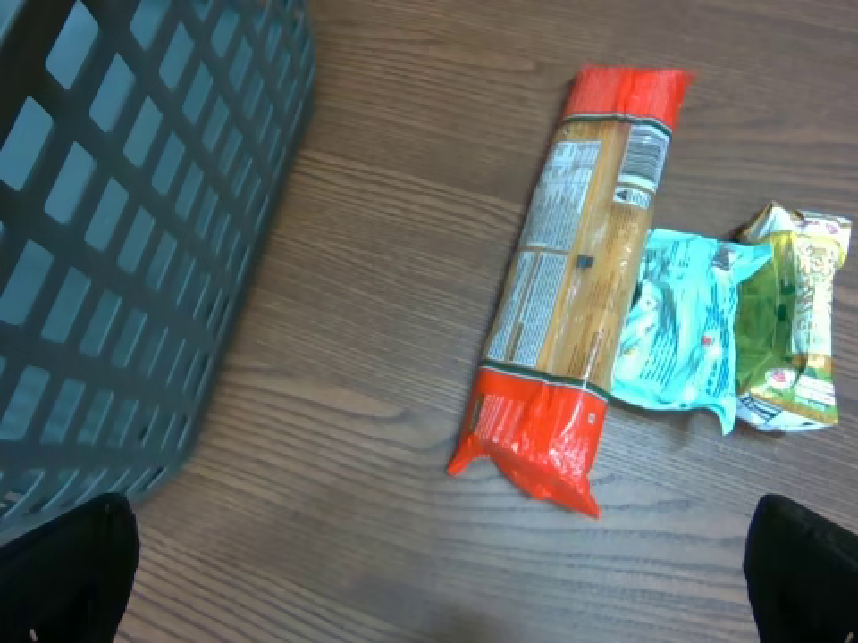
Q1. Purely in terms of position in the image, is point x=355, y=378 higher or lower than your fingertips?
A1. higher

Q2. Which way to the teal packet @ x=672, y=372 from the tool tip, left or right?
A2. right

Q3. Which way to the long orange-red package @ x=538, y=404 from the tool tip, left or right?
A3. right

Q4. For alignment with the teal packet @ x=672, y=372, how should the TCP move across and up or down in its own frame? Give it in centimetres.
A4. 14.1 centimetres right / 10.2 centimetres down

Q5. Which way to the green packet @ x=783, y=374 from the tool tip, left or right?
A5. right

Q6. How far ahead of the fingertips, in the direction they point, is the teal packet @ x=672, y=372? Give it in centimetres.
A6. 21.9 centimetres

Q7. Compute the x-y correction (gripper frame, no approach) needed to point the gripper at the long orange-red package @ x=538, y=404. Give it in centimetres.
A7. 6.0 centimetres right / 11.2 centimetres down

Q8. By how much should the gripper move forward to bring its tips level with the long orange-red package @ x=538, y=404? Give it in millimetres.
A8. 202 millimetres

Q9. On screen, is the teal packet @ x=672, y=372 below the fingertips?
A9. no

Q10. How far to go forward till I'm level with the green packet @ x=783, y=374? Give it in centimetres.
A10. 20.2 centimetres

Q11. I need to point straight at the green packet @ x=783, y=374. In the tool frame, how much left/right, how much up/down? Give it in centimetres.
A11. 19.4 centimetres right / 9.3 centimetres down

